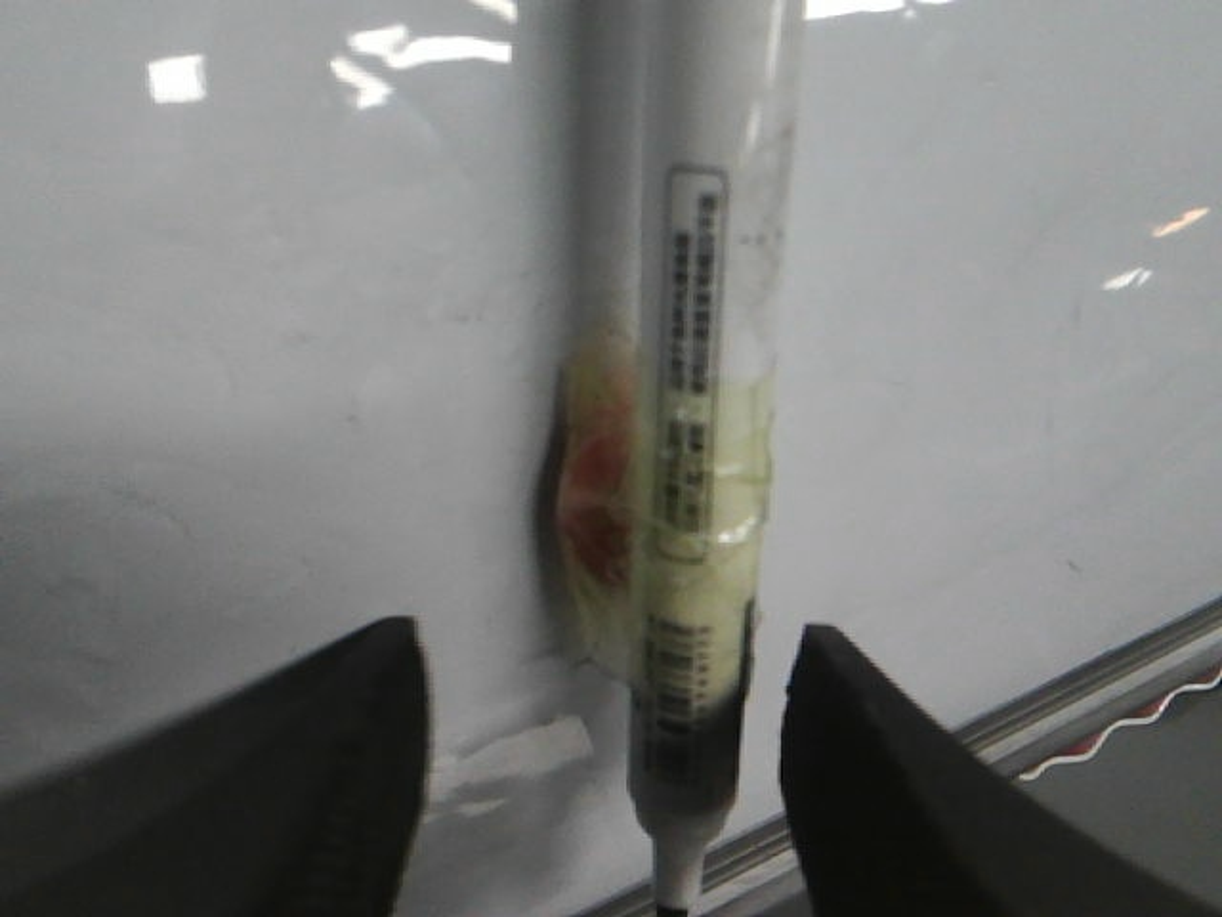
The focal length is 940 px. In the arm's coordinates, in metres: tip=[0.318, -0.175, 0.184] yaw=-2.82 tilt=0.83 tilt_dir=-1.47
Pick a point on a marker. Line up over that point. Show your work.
Marker: at (722, 56)
Where the gripper would land: (608, 688)
Offset right in the image ~ -0.006 m (as if seen from straight overhead; perspective puts the point's pixel right of the landing spot)
Offset up in the image ~ 0.047 m
Image right, in the arm's axes = (cos(yaw), sin(yaw)) = (cos(-2.82), sin(-2.82)) = (-0.949, -0.316)
Image up, in the arm's axes = (-sin(yaw), cos(yaw)) = (0.316, -0.949)
Move = offset right * image right + offset up * image up = -0.006 * (-0.949, -0.316) + 0.047 * (0.316, -0.949) = (0.021, -0.043) m
New position = tip + move = (0.318, -0.175) + (0.021, -0.043) = (0.339, -0.218) m
Length of the move = sqrt(0.021**2 + (-0.043)**2) = 0.048 m
Already lined up (within 0.02 m)? 0.048 >= 0.02, so no
